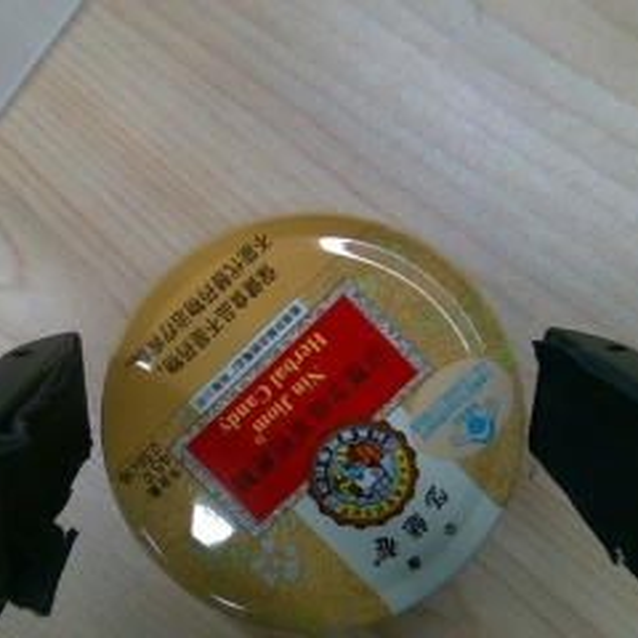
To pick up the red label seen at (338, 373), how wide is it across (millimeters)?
15 mm
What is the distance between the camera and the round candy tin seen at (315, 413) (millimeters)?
93 mm
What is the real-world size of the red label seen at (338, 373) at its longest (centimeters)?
3.5 cm
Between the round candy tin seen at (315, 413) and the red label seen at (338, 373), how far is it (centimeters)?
0.8 cm
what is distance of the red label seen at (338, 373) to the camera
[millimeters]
93 mm
